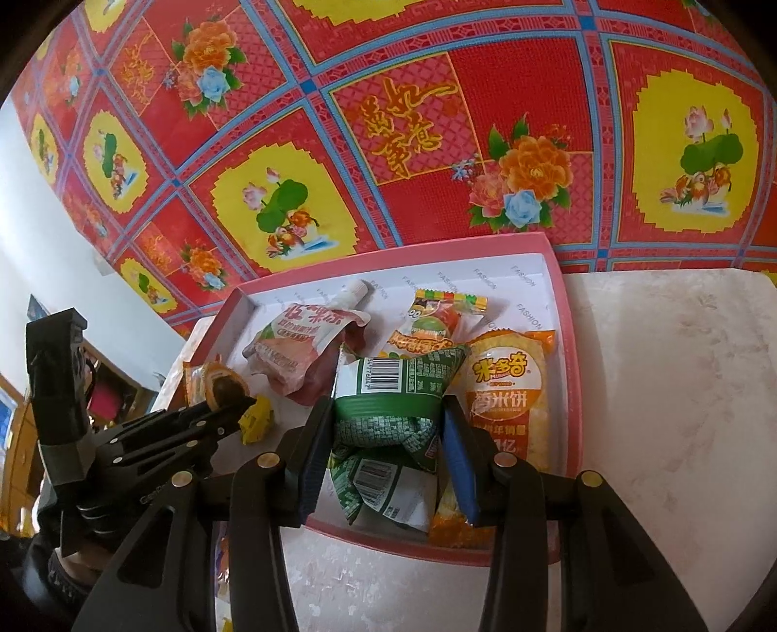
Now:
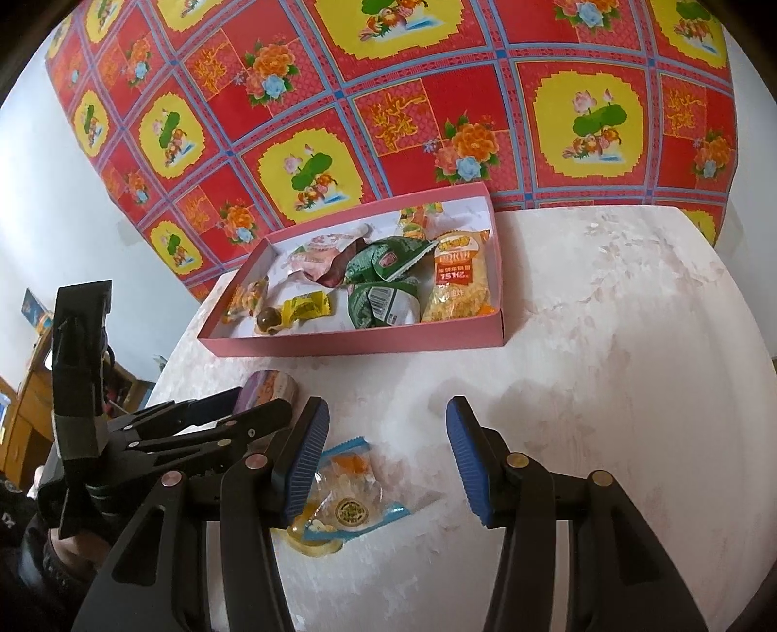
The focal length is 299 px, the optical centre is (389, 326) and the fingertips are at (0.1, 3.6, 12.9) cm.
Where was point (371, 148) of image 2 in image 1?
[366, 171]
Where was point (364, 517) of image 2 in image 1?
out of view
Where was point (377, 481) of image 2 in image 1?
out of view
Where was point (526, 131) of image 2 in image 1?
[617, 156]
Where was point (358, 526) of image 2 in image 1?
out of view
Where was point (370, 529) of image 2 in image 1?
out of view
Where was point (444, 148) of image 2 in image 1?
[486, 175]
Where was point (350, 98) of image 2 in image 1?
[327, 91]
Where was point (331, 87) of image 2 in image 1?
[295, 76]
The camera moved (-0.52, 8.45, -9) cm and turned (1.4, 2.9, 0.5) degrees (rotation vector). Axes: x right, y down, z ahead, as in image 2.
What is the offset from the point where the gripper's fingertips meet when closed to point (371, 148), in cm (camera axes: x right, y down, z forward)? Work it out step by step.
Same point in image 1: (366, 171)
Lens distortion: too large to triangulate
Depth: about 25.2 cm
Right of the camera: about -1.7 cm
Down from the camera: about -17.2 cm
Offset = (right, down, depth) - fingertips = (-1.7, -17.2, 25.2) - (0.1, 3.6, 12.9) = (-1.8, -20.8, 12.3) cm
Between the fingers? no
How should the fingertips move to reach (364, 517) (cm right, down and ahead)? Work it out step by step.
Same point in image 1: out of view, so can't triangulate
Depth: about 11.9 cm
Right of the camera: about -1.2 cm
Down from the camera: about 8.9 cm
Offset = (right, down, depth) - fingertips = (-1.2, 8.9, 11.9) - (0.1, 3.6, 12.9) = (-1.3, 5.3, -1.0) cm
Between the fingers? no
